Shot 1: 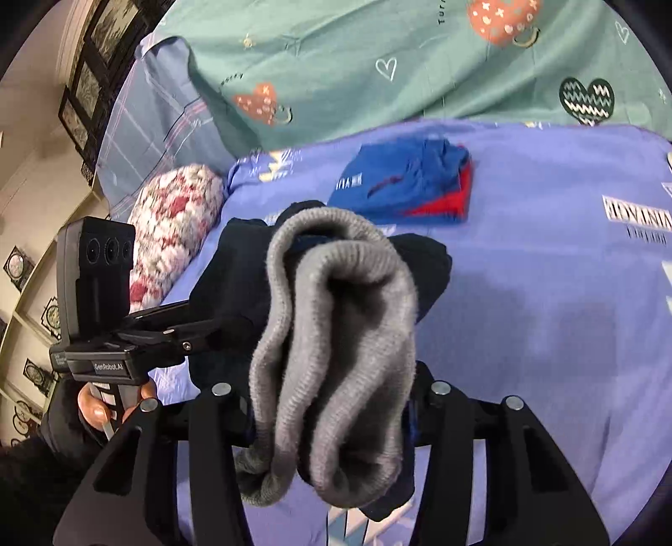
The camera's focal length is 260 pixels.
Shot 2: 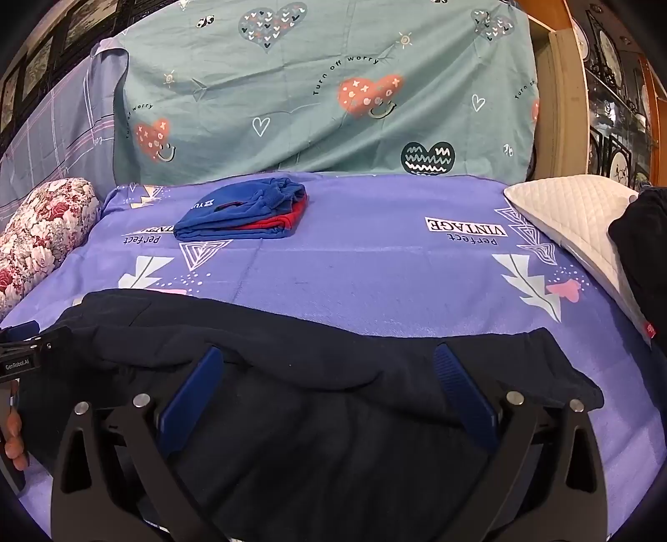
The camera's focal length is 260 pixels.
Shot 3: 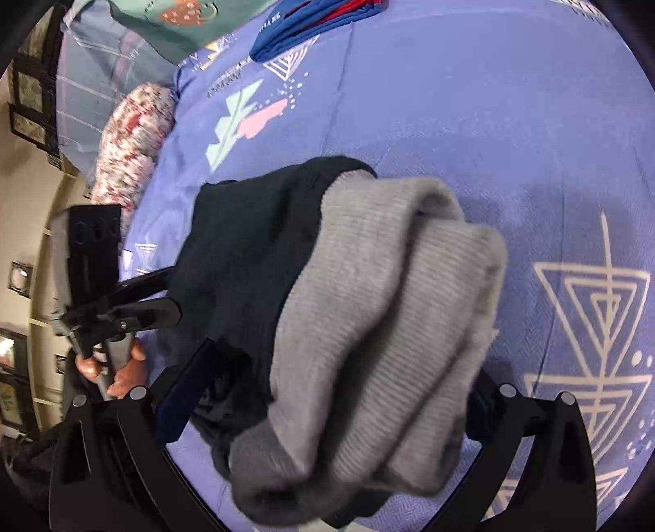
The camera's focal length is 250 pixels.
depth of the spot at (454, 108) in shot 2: 50.7 centimeters
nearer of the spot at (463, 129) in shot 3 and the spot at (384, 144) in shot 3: the spot at (463, 129) in shot 3
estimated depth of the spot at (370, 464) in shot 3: 6.2 centimeters
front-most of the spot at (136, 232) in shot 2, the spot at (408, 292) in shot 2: the spot at (408, 292) in shot 2
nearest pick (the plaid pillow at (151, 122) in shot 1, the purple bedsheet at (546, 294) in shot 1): the purple bedsheet
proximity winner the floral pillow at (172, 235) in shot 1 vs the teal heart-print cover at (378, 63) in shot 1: the teal heart-print cover
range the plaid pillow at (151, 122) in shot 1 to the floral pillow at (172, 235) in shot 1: 50.9 centimeters
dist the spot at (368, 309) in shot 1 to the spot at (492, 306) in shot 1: 23.4 centimeters
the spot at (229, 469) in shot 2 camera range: 12.3 centimeters
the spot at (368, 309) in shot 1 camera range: 7.5 centimeters
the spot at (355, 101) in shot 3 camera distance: 18.7 centimeters
